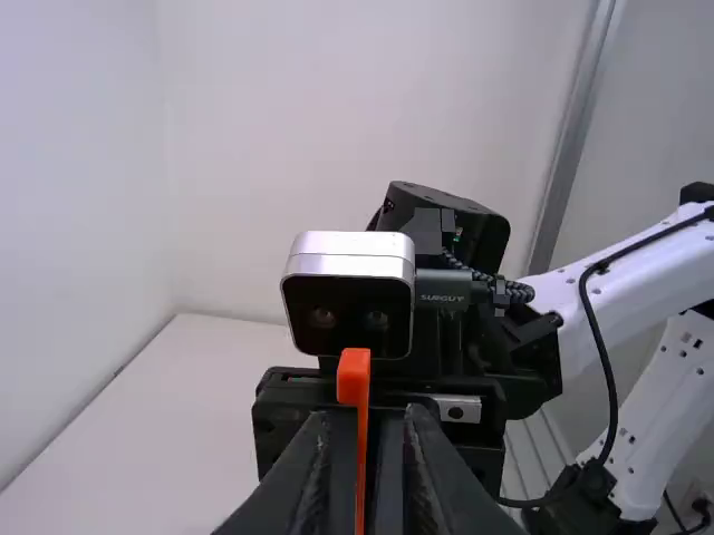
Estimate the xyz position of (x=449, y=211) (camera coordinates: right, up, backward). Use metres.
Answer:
(0.042, 0.031, -0.224)

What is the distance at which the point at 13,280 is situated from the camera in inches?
22.08

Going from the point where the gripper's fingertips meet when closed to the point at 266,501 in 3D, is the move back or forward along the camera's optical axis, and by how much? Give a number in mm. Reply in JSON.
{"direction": "back", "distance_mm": 39}

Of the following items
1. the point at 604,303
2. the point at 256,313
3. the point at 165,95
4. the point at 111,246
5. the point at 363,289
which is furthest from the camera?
the point at 256,313

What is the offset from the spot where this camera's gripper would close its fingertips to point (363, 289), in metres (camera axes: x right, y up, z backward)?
(-0.002, 0.029, -0.042)

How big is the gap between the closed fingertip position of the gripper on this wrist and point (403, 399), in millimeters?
82

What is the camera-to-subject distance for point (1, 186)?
0.53 m

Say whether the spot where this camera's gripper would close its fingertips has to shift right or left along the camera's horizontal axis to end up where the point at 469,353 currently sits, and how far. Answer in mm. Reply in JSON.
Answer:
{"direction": "right", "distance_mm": 60}

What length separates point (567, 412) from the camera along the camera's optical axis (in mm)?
772

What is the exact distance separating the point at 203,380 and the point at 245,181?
0.40 m

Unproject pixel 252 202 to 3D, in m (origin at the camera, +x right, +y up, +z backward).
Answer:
(-0.238, 0.145, -0.908)

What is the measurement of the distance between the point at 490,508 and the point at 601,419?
801 mm

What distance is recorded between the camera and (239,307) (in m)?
1.01

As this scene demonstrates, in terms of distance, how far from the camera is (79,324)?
69.7 centimetres

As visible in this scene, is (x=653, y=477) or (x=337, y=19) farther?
(x=337, y=19)

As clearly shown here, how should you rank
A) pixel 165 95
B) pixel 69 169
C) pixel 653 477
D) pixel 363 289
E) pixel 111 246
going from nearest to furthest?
pixel 363 289 < pixel 653 477 < pixel 69 169 < pixel 111 246 < pixel 165 95

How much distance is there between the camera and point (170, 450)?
0.65m

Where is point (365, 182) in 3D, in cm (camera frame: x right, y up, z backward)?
(-0.3, 18.0, -87.4)

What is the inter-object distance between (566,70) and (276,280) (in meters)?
0.71

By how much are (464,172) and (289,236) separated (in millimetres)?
384

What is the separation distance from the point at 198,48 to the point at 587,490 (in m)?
0.91

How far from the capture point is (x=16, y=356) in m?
0.58

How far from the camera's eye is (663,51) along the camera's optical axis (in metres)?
0.71

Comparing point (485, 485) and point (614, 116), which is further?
point (614, 116)

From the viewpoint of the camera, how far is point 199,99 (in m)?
0.84

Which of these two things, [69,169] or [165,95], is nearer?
[69,169]
